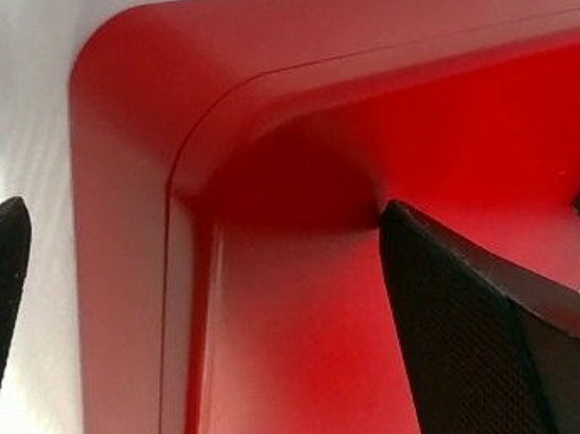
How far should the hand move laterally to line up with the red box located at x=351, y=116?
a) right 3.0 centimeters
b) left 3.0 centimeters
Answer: a
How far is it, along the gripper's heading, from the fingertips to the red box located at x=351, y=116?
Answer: 0.7 centimeters
